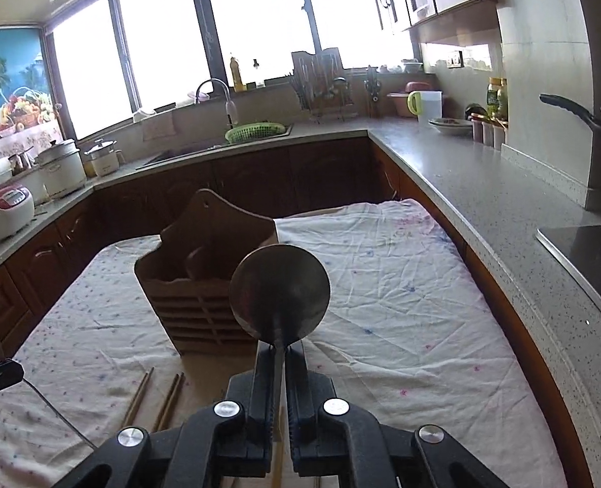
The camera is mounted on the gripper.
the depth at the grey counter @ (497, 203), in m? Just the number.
0.490
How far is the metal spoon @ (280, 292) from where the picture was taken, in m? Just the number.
0.099
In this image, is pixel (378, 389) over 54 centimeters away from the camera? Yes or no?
No.
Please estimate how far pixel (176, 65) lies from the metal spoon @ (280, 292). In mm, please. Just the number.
2246
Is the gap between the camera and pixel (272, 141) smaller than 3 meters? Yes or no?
Yes.
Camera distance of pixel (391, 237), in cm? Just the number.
54.1
